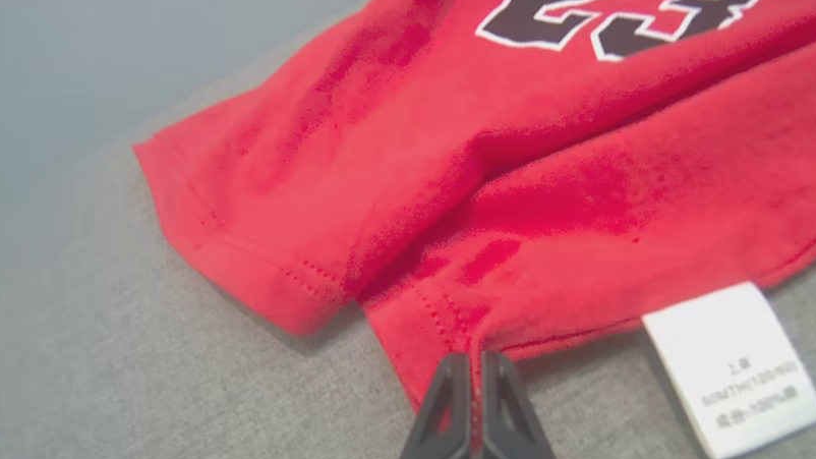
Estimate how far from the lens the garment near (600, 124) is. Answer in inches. I'd estimate 5.2 inches.
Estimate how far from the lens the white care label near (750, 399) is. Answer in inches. I'd estimate 3.9 inches.
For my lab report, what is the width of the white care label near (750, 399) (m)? Close to 0.025 metres.
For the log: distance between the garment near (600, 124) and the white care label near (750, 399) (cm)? Approximately 7.7 centimetres.
